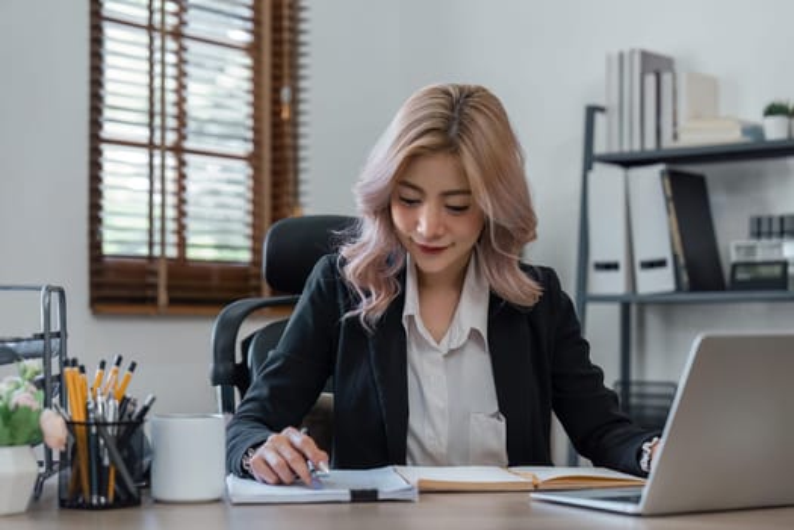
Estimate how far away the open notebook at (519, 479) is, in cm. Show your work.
Edges: (408, 479), (642, 479)
True span across the line of sight ≈ 28.0 cm
Span in the image = 642 - 408 = 234 px
Focal length ≈ 1260 px
Distance from the camera = focal length * true span / span in the image = 1260 * 28.0 / 234 = 150.8 cm
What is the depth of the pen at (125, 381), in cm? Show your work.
Edges: (136, 361), (116, 399)
True span across the line of sight ≈ 4.6 cm
Span in the image = sqrt((136 - 116)^2 + (399 - 361)^2) = 43 px
Distance from the camera = focal length * true span / span in the image = 1260 * 4.6 / 43 = 134.8 cm
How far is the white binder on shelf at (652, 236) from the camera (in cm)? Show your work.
Edges: (645, 167), (657, 292)
True span across the line of sight ≈ 35.5 cm
Span in the image = sqrt((657 - 645)^2 + (292 - 167)^2) = 126 px
Distance from the camera = focal length * true span / span in the image = 1260 * 35.5 / 126 = 355.0 cm
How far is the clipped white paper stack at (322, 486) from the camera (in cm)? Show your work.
Edges: (226, 488), (413, 483)
True span across the line of sight ≈ 20.4 cm
Span in the image = sqrt((413 - 226)^2 + (488 - 483)^2) = 187 px
Distance from the camera = focal length * true span / span in the image = 1260 * 20.4 / 187 = 137.5 cm
